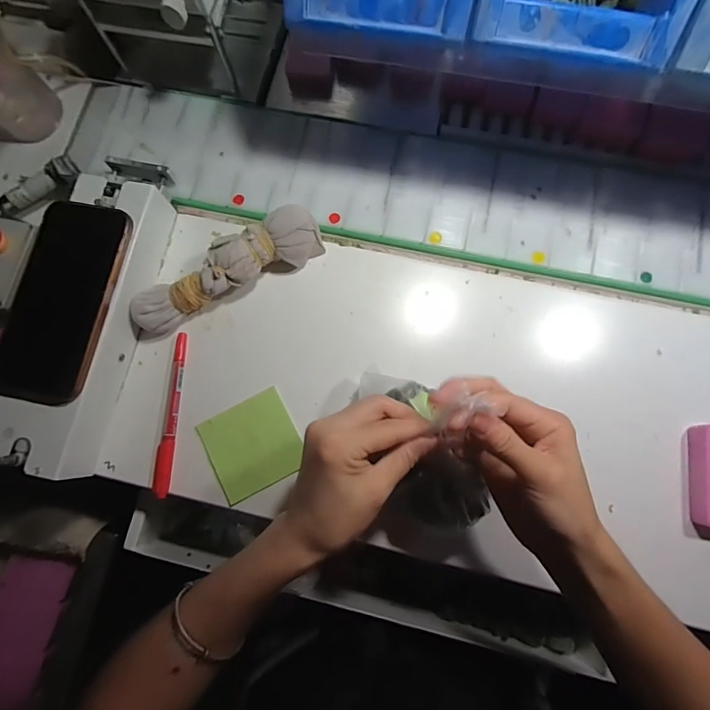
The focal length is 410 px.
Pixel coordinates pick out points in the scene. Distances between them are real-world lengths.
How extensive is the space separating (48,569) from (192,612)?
0.965 ft

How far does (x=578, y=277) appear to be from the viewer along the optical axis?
373 millimetres

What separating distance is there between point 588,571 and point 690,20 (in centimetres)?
33.0

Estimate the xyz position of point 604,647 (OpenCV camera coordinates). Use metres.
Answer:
(0.162, 0.190, 0.265)

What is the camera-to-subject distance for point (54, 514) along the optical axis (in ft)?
1.386

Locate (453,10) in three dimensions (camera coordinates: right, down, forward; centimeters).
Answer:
(6.2, -21.8, 26.0)

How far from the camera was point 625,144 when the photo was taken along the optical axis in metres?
0.393

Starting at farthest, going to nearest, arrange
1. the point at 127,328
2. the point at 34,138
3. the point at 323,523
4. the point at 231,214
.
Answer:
the point at 34,138 → the point at 231,214 → the point at 127,328 → the point at 323,523

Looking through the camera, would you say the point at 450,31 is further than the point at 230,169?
No

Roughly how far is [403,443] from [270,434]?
14.2 centimetres

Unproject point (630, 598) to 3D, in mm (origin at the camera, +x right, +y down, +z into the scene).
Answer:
(164, 145, 244)

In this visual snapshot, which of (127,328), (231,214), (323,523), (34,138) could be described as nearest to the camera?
(323,523)

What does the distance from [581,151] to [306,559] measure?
0.432m

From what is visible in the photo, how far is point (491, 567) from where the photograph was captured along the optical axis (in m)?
0.324

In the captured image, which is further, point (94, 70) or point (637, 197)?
point (94, 70)

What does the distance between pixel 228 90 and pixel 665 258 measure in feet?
1.492

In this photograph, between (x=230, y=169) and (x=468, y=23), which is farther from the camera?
(x=230, y=169)

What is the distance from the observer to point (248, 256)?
0.354m

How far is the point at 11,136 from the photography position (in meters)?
0.438

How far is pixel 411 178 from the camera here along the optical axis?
1.296 feet

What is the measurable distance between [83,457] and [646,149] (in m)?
0.583

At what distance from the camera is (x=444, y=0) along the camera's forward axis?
0.258 metres

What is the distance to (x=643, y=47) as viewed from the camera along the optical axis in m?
0.253
